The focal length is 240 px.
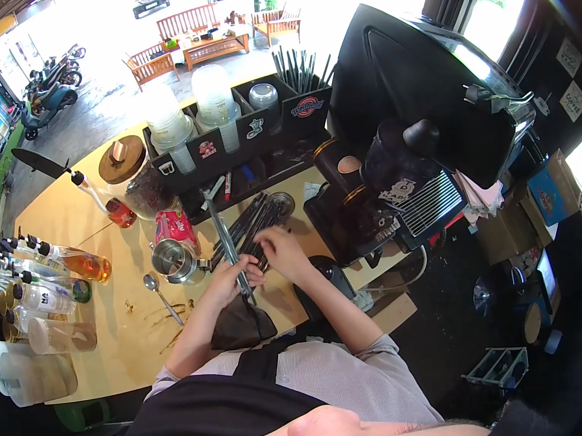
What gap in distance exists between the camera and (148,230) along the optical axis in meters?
0.561

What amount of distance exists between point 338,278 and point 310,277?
143mm

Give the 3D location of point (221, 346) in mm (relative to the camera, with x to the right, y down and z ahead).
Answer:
(-152, 288, 453)

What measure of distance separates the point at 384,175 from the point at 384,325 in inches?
45.44

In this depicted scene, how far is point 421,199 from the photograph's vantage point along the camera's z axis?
53.4cm

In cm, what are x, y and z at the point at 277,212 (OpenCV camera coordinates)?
(-3.3, -1.4, 57.5)

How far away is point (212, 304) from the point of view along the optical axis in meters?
0.399

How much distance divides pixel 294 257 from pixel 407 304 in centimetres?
107.7

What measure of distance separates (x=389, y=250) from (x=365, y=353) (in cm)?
26.8

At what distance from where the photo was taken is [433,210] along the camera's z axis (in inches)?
20.72

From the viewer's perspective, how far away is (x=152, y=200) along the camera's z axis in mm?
503

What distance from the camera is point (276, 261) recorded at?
43.2cm

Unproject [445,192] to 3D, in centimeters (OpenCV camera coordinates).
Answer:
(43.8, -7.5, 55.5)

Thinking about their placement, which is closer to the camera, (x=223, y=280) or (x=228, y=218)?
(x=223, y=280)

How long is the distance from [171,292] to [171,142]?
0.353 m

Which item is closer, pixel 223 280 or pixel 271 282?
pixel 223 280

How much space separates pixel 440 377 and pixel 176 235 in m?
1.901

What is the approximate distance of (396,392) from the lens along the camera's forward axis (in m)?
0.205

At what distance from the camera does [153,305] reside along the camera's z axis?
18.93 inches

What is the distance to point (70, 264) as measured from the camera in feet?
1.196
